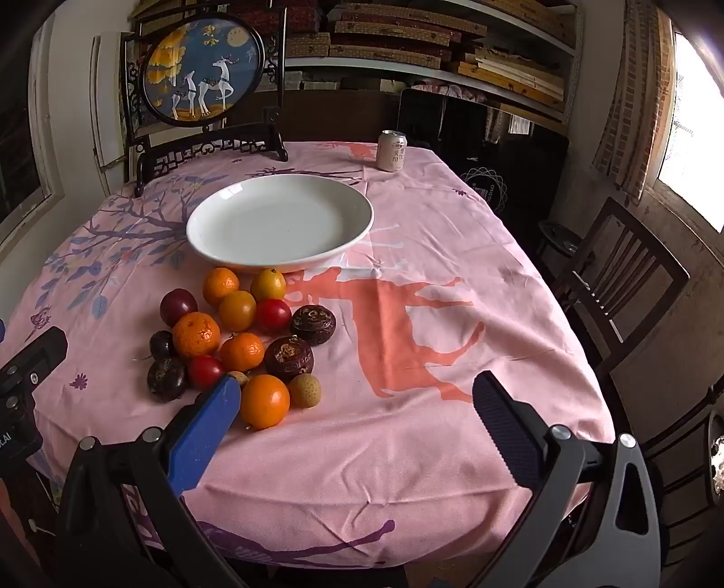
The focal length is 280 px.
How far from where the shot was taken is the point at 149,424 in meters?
0.160

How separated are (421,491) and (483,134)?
141.2 centimetres

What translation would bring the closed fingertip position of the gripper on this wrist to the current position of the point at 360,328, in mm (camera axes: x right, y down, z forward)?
(1, -5, 134)

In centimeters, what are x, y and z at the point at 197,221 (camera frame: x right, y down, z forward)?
(-22.4, -10.2, 33.2)

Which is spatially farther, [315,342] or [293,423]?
[315,342]

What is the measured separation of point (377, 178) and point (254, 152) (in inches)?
13.92

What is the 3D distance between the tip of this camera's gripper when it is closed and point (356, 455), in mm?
85

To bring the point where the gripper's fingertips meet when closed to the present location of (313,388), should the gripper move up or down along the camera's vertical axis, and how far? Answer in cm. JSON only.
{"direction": "down", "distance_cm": 3.2}

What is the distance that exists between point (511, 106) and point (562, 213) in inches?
26.18

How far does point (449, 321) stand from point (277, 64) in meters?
0.687

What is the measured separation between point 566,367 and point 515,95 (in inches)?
58.77

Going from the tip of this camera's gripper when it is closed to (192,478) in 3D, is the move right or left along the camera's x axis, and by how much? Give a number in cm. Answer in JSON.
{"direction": "left", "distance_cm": 5.1}

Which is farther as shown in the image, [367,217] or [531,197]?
[531,197]

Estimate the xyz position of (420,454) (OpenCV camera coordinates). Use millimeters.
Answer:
(45, 114, 173)

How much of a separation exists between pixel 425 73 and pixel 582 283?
1.150 m

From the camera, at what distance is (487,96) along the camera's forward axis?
1104mm

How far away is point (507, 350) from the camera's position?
24.9 centimetres

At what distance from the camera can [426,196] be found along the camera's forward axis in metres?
0.489

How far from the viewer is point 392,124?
1134 millimetres

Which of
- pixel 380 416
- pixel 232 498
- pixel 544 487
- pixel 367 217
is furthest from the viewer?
pixel 367 217

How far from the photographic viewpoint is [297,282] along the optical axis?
30.1 cm

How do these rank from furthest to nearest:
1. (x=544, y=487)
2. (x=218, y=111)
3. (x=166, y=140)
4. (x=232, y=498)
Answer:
(x=166, y=140)
(x=218, y=111)
(x=232, y=498)
(x=544, y=487)

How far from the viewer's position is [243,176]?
1.663 ft

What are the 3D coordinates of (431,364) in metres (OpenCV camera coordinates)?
(0.066, 0.062, 0.239)

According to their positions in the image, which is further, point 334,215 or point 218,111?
point 218,111

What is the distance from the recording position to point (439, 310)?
11.06 inches

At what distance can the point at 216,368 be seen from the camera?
19.5 cm
